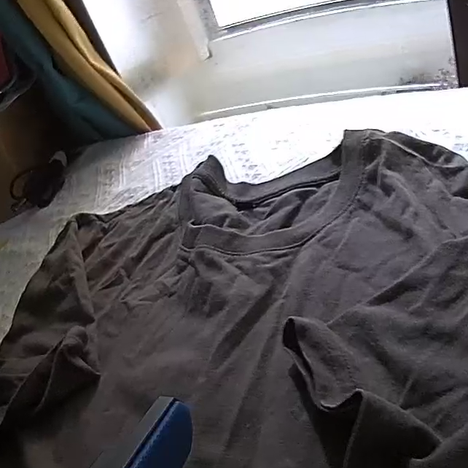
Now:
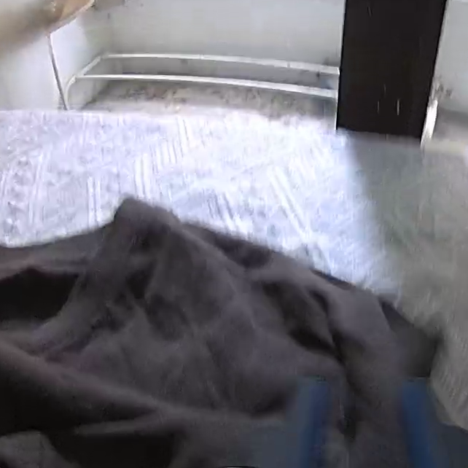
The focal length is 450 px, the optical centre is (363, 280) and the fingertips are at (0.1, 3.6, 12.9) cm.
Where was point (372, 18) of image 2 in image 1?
out of view
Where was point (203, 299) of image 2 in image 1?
[414, 180]
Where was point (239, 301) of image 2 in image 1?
[436, 181]
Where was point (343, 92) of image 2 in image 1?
[461, 66]
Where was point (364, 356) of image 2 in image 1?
out of view
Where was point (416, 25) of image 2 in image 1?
out of view
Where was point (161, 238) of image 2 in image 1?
[380, 147]
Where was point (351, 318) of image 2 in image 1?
out of view
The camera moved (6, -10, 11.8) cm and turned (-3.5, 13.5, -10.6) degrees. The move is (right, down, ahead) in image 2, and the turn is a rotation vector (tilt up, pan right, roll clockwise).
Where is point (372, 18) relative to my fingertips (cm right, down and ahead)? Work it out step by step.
Same point in image 1: out of view, so can't triangulate
Depth ≈ 25.8 cm
Right of the camera ≈ 0.6 cm
Down from the camera ≈ -17.1 cm
From the fingertips = (right, down, depth) - fingertips = (0.6, -17.1, 25.8) - (0.1, 3.6, 12.9) = (0.5, -20.7, 12.9) cm
Between the fingers? no
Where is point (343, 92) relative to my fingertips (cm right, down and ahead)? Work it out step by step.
Same point in image 1: (461, 66)
Lens distortion: too large to triangulate
Depth ≈ 30.6 cm
Right of the camera ≈ -1.4 cm
Down from the camera ≈ -13.7 cm
From the fingertips = (right, down, depth) - fingertips = (-1.4, -13.7, 30.6) - (0.1, 3.6, 12.9) = (-1.5, -17.3, 17.7) cm
Between the fingers? no
